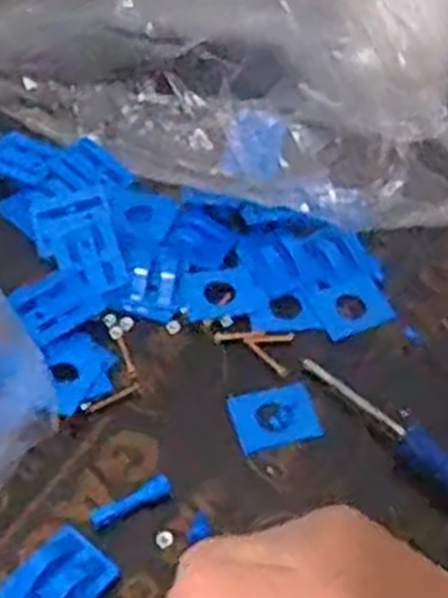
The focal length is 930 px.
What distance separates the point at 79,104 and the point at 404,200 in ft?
0.733

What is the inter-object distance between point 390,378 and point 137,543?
15.8 centimetres

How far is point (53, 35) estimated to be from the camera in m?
0.629

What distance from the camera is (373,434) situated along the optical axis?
46.0cm

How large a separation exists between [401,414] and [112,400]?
14.6cm

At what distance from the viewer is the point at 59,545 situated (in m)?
0.416

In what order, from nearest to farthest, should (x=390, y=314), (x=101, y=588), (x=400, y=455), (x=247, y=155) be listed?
(x=101, y=588)
(x=400, y=455)
(x=390, y=314)
(x=247, y=155)

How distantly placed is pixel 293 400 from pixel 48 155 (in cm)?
22.8

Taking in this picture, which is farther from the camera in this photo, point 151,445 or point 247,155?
point 247,155

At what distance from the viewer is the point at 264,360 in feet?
1.616

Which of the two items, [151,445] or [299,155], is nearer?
[151,445]

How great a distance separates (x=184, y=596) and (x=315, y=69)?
355 millimetres

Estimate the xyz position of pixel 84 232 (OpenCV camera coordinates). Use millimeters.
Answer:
(-78, -37, 525)

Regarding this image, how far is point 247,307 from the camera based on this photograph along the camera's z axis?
514 millimetres

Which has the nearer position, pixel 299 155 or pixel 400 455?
pixel 400 455

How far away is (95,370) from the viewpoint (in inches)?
18.96

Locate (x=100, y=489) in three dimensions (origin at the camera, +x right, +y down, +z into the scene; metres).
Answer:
(-0.057, 0.089, 0.443)

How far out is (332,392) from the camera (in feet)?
1.553

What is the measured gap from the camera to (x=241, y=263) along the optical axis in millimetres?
529

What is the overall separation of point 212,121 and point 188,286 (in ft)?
0.446

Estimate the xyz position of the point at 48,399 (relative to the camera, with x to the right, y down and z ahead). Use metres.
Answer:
(-0.085, 0.049, 0.462)

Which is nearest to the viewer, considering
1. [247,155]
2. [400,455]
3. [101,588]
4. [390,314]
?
[101,588]

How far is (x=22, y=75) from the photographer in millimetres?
625
